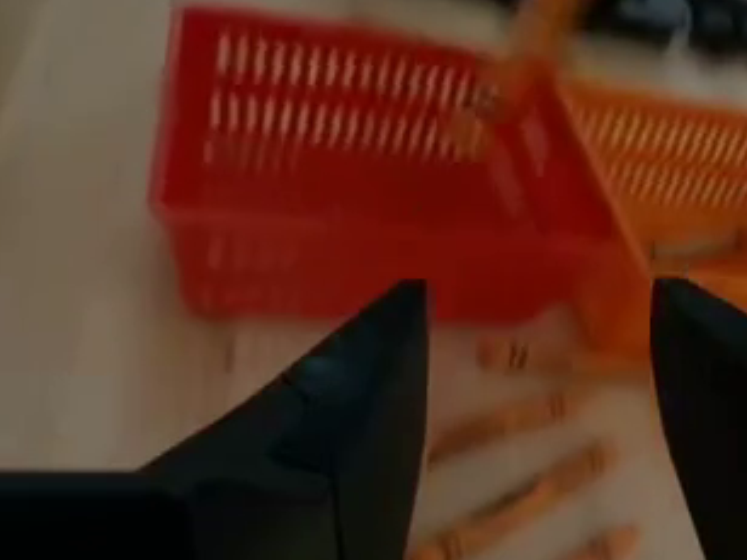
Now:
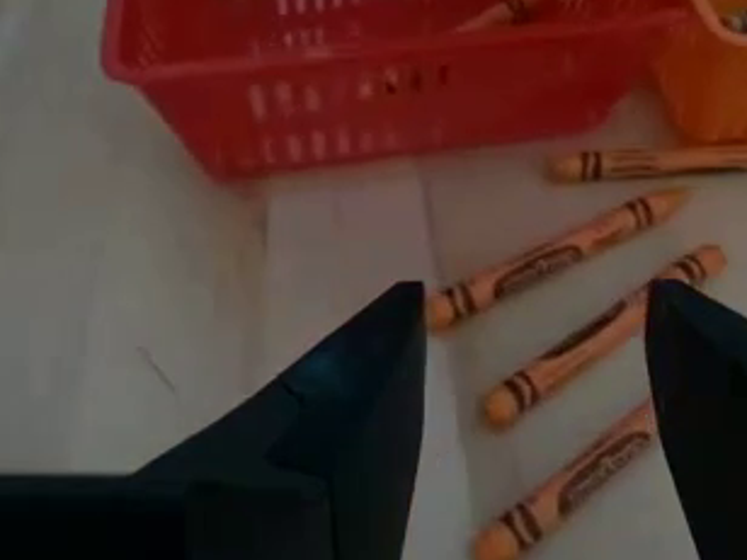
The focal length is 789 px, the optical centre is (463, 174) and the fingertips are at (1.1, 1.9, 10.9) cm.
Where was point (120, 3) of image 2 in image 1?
[163, 149]
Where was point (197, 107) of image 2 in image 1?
[208, 250]
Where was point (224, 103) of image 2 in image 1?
[233, 250]
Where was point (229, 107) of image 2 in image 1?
[235, 255]
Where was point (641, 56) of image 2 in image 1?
[569, 273]
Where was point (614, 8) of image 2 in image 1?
[553, 227]
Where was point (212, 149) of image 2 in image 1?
[203, 286]
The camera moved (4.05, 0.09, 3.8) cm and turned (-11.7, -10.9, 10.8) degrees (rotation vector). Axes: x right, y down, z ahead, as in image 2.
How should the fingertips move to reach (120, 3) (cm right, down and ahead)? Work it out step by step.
Match in image 1: (163, 149)
Lens distortion: small
With the camera's turn undone = (163, 149) rotated by (11.7, 10.9, -10.8) degrees = (306, 32)
Disparity in x = 306 - 120 = 186 px
Pixels from centre = 306 - 463 = -157 px
Depth = (focal length × move right - pixels from centre × move ahead) / disparity = (789 × 4.05 - (-157) × 3.8) / 186 = (3195.45 - (-596.6)) / 186 = 3792.05 / 186 = 20.4 cm
Right of the camera ≈ -9.0 cm
Down from the camera ≈ -4.5 cm
From the fingertips = (right, down, depth) - fingertips = (-9.0, -4.5, 20.4) - (1.1, 1.9, 10.9) = (-10.1, -6.4, 9.5) cm
Would closing now pinch that exact spot? no
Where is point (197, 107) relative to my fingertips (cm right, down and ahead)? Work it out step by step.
Match in image 1: (208, 250)
Lens distortion: small
With the camera's turn undone = (208, 250) rotated by (11.7, 10.9, -10.8) degrees = (369, 120)
Disparity in x = 369 - 197 = 172 px
Pixels from centre = 369 - 463 = -94 px
Depth = (focal length × move right - pixels from centre × move ahead) / disparity = (789 × 4.05 - (-94) × 3.8) / 172 = (3195.45 - (-357.2)) / 172 = 3552.65 / 172 = 20.7 cm
Right of the camera = (x - centre x) × depth / focal length = (197 - 463) × 20.7 / 789 = -7.0 cm
Down from the camera = (y - centre y) × depth / focal length = (107 - 174) × 20.7 / 789 = -1.8 cm
From the fingertips = (right, down, depth) - fingertips = (-7.0, -1.8, 20.7) - (1.1, 1.9, 10.9) = (-8.1, -3.7, 9.8) cm
Would closing now pinch that exact spot? no
